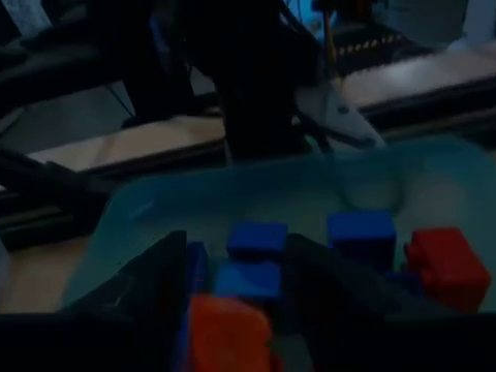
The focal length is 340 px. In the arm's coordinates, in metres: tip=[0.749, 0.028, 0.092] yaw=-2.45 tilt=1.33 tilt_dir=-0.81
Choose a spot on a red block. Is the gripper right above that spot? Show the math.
Red block: pixel (446, 262)
Going straight down, the gripper lands at: (259, 312)
Gap right in the picture ≈ 0.082 m
Gap up in the picture ≈ 0.020 m
Picture right, in the arm's axes = (cos(yaw), sin(yaw)) = (cos(-2.45), sin(-2.45)) = (-0.770, -0.638)
Picture up, in the arm's axes = (-sin(yaw), cos(yaw)) = (0.638, -0.770)
Move = gap right · picture right + gap up · picture up = 0.082 · (-0.770, -0.638) + 0.020 · (0.638, -0.770) = (-0.050, -0.068) m
Target = tip + move = (0.749, 0.028) + (-0.050, -0.068) = (0.699, -0.040) m
Length of the move = √((-0.050)² + (-0.068)²) = 0.084 m
Lined up (within 0.02 m)? 0.084 ≥ 0.02, so no
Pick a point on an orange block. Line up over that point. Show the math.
Orange block: pixel (228, 331)
Going straight down, the gripper lands at: (259, 312)
Gap right in the picture ≈ -0.013 m
Gap up in the picture ≈ -0.005 m
Picture right, in the arm's axes = (cos(yaw), sin(yaw)) = (cos(-2.45), sin(-2.45)) = (-0.770, -0.638)
Picture up, in the arm's axes = (-sin(yaw), cos(yaw)) = (0.638, -0.770)
Move = gap right · picture right + gap up · picture up = -0.013 · (-0.770, -0.638) + (-0.005) · (0.638, -0.770) = (0.007, 0.012) m
Target = tip + move = (0.749, 0.028) + (0.007, 0.012) = (0.756, 0.040) m
Length of the move = √(0.007² + 0.012²) = 0.014 m
Lined up already (within 0.02 m)? 0.014 < 0.02, so yes
